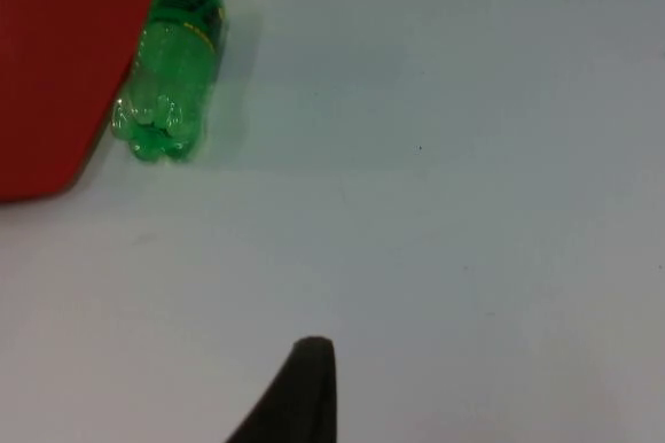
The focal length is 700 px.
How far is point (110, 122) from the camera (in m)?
0.56
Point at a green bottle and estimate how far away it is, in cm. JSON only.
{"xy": [162, 99], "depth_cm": 50.9}
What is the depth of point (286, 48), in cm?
61.9
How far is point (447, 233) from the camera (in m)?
0.48
